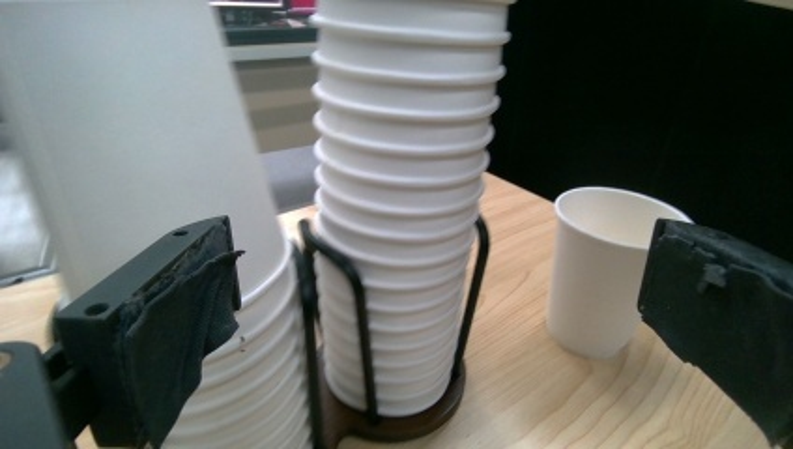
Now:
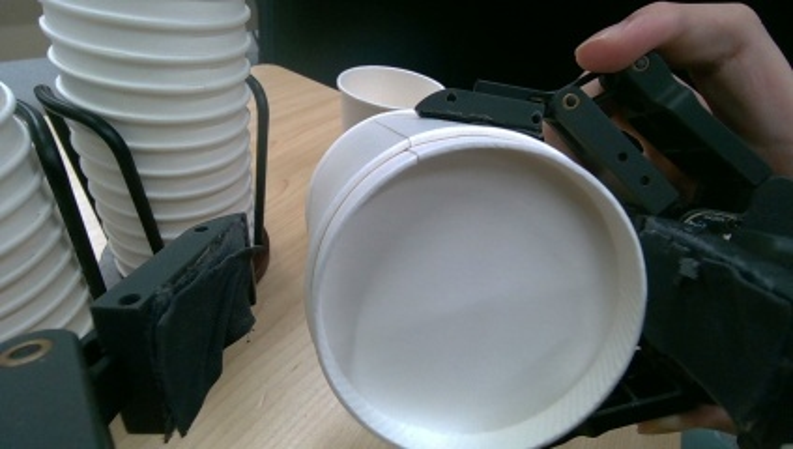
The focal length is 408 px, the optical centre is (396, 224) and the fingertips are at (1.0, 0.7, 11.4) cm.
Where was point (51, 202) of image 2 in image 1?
[299, 335]
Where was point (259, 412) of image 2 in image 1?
out of view
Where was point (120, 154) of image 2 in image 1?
[356, 287]
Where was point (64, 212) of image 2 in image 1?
[307, 343]
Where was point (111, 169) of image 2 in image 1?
[347, 299]
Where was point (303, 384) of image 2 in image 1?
out of view
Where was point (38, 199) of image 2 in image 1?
[291, 332]
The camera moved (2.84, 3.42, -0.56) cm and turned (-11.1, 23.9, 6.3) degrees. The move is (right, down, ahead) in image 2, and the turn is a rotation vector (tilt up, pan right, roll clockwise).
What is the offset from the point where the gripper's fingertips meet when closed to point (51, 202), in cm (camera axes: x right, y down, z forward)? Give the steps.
Match in image 1: (299, 335)
Lens distortion: small
Corrected for the turn = (299, 335) rotated by (11.1, -23.9, -6.3) degrees = (107, 288)
Shift in y = 288 - 202 = 86 px
Pixels from centre = 288 - 224 = 64 px
Depth = (focal length * move down - pixels from centre * move ahead) / shift = (408 * 3.42 - 64 * (-0.56)) / 86 = (1395.36 - (-35.84)) / 86 = 1431.2 / 86 = 16.6 cm
Right of the camera ≈ -14.2 cm
Down from the camera ≈ -0.9 cm
From the fingertips = (right, down, depth) - fingertips = (-14.2, -0.9, 16.6) - (1.0, 0.7, 11.4) = (-15.2, -1.6, 5.2) cm
Between the fingers? no
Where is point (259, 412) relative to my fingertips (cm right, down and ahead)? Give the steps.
Match in image 1: out of view, so can't triangulate
Estimated depth ≈ 21.5 cm
Right of the camera = (x - centre x) * depth / focal length = (259 - 396) * 21.5 / 408 = -7.2 cm
Down from the camera = (y - centre y) * depth / focal length = (412 - 224) * 21.5 / 408 = 9.9 cm
From the fingertips = (right, down, depth) - fingertips = (-7.2, 9.9, 21.5) - (1.0, 0.7, 11.4) = (-8.2, 9.2, 10.1) cm
Between the fingers? no
